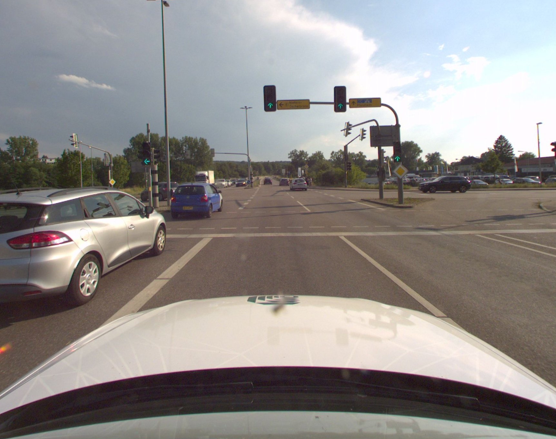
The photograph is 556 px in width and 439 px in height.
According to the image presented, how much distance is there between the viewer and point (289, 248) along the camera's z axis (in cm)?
679

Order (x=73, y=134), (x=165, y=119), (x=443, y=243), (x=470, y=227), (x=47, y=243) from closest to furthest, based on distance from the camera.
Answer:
(x=47, y=243) → (x=443, y=243) → (x=470, y=227) → (x=165, y=119) → (x=73, y=134)

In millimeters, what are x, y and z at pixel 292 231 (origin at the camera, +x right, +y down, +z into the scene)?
(399, 315, 9274)

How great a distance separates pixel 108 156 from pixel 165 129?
74.8ft

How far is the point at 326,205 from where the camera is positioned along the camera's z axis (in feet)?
58.5

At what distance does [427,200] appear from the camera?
1975 centimetres

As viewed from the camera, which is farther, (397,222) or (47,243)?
(397,222)

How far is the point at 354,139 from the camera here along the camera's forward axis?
116 feet

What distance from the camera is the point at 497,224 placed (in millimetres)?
9948

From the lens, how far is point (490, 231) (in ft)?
29.4

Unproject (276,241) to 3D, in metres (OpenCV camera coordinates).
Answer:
(-0.05, 0.51, 7.71)

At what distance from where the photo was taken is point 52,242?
11.3 feet

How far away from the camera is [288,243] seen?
7.50 metres

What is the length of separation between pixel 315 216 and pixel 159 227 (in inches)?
283

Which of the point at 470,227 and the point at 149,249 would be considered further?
the point at 470,227

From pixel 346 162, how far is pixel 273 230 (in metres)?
33.3

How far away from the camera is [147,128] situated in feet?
48.2

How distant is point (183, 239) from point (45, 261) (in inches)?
194

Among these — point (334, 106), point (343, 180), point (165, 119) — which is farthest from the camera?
point (343, 180)

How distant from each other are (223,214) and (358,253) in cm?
881

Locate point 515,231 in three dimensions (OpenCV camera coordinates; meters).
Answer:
(6.46, 0.28, 8.83)

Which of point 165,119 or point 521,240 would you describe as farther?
point 165,119

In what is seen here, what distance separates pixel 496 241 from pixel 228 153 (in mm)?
44189
